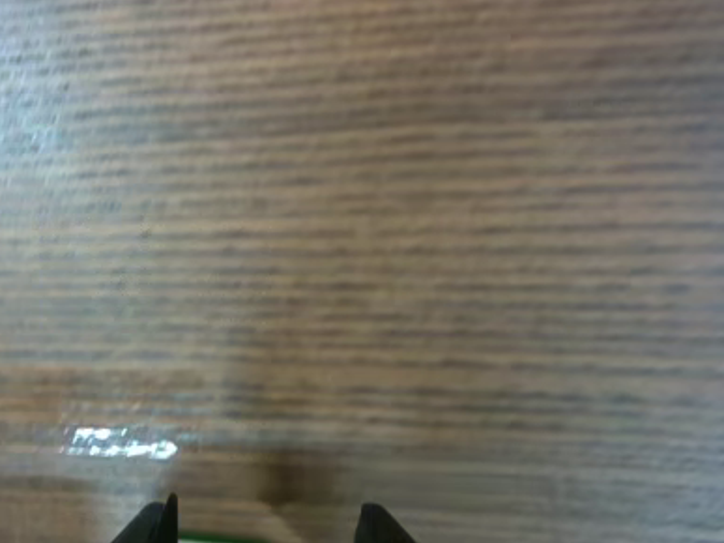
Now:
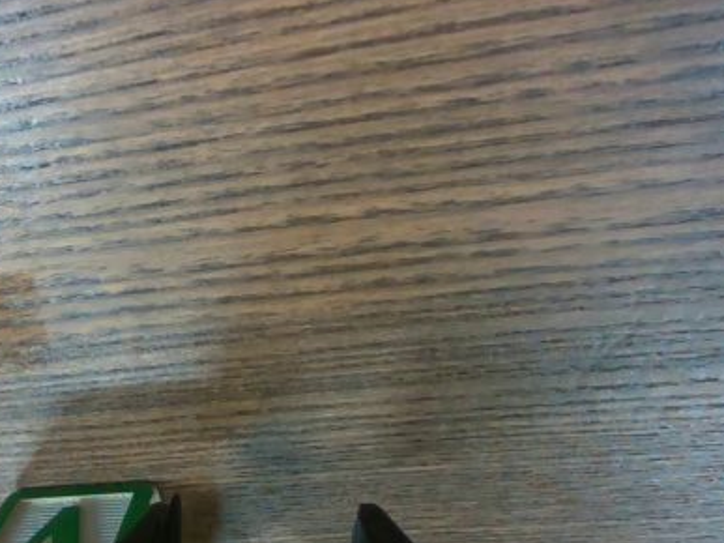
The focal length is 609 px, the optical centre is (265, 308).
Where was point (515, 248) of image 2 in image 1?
[636, 410]
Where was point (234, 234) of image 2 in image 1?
[389, 366]
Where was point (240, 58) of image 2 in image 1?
[424, 226]
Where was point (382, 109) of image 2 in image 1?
[539, 282]
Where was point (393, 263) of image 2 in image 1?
[526, 408]
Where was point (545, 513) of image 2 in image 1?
out of view
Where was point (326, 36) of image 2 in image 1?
[501, 219]
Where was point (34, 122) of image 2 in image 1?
[235, 251]
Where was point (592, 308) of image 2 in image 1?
[698, 470]
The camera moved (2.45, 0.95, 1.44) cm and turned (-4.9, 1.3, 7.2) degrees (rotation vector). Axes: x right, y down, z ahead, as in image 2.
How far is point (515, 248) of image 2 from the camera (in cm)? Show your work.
Match in image 1: (636, 410)
Lens distortion: small
Corrected for the turn = (636, 410) rotated by (4.9, -1.3, -7.2) degrees = (621, 311)
Disparity in x = 621 − 515 = 106 px
Pixels from centre = 621 − 265 = 356 px
Depth = (focal length × move right − pixels from centre × move ahead) / disparity = (609 × 2.45 − 356 × 1.44) / 106 = (1492.05 − 512.64) / 106 = 979.41 / 106 = 9.2 cm
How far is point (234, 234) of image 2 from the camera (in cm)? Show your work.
Match in image 1: (389, 366)
Lens distortion: small
Corrected for the turn = (389, 366) rotated by (4.9, -1.3, -7.2) degrees = (377, 299)
Disparity in x = 377 − 234 = 143 px
Pixels from centre = 377 − 265 = 112 px
Depth = (focal length × move right − pixels from centre × move ahead) / disparity = (609 × 2.45 − 112 × 1.44) / 143 = (1492.05 − 161.28) / 143 = 1330.77 / 143 = 9.3 cm
